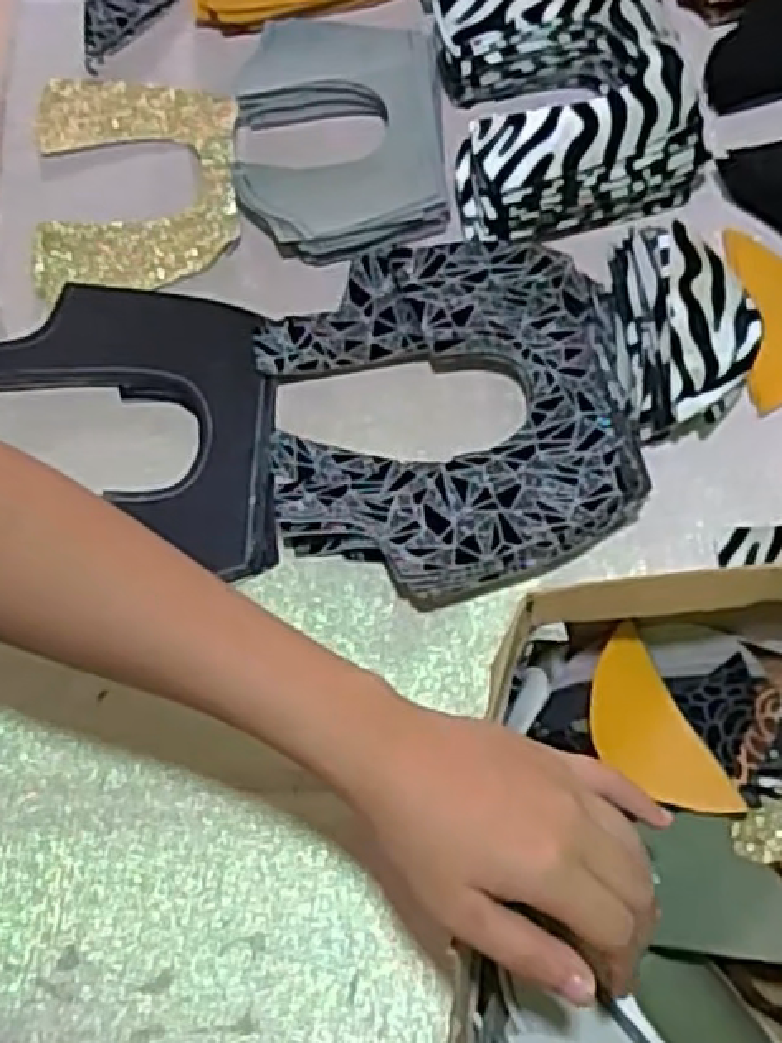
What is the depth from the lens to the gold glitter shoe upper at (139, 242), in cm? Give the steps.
Opposite edges: (133, 83), (134, 289)
Physical size across the view: about 12.5 cm
Apparent size = sqrt((134 - 133)^2 + (289 - 83)^2) = 206 px
Focal length: about 1080 px
Depth = focal length * physical size / apparent size = 1080 * 12.5 / 206 = 65.5 cm
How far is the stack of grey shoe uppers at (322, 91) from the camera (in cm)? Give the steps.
Opposite edges: (327, 20), (327, 263)
Physical size across the view: about 14.6 cm
Apparent size = 263 - 20 = 243 px
Depth = focal length * physical size / apparent size = 1080 * 14.6 / 243 = 64.9 cm
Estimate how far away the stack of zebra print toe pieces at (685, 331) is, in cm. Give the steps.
Opposite edges: (677, 219), (677, 434)
Physical size across the view: about 11.7 cm
Apparent size = 434 - 219 = 215 px
Depth = focal length * physical size / apparent size = 1080 * 11.7 / 215 = 58.8 cm
